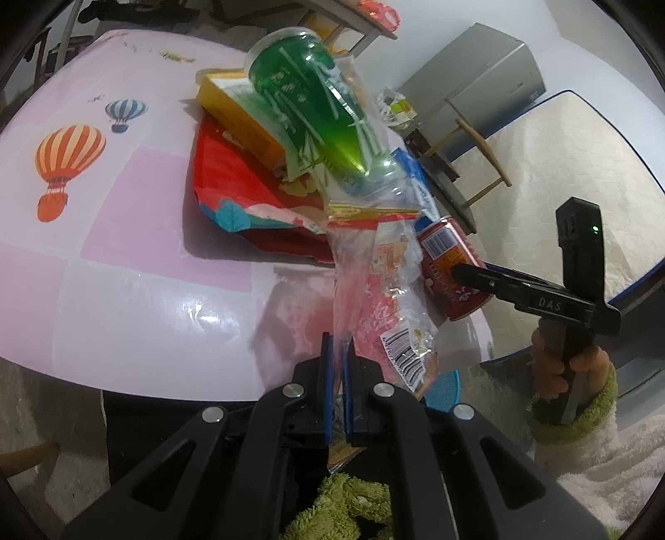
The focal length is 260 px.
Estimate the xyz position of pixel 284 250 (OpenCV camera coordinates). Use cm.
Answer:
(-2.9, -1.7, 15.1)

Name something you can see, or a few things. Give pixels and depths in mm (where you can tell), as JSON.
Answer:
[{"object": "red wrapper", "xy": [249, 200]}, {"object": "bench", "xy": [145, 299], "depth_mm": 92}, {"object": "clear plastic bag", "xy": [374, 291]}, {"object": "green bottle", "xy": [316, 112], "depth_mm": 149}]

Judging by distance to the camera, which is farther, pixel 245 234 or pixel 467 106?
pixel 467 106

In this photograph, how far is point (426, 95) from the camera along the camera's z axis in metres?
1.443

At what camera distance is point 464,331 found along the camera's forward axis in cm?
27.5

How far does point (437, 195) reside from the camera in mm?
953

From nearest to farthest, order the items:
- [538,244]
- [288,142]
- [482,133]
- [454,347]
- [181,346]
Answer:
[181,346]
[288,142]
[454,347]
[538,244]
[482,133]

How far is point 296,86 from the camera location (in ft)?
0.462

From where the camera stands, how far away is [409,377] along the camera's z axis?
0.457 ft

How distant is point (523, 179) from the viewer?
1.222 m

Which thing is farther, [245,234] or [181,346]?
[245,234]

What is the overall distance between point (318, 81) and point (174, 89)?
0.551ft

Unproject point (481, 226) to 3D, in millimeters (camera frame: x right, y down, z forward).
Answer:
(964, -345, 1432)

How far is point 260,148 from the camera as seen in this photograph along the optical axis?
176 millimetres

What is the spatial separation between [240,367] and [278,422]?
0.175 feet

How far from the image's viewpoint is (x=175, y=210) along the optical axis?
12.0cm

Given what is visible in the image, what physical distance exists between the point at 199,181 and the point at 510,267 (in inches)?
63.26
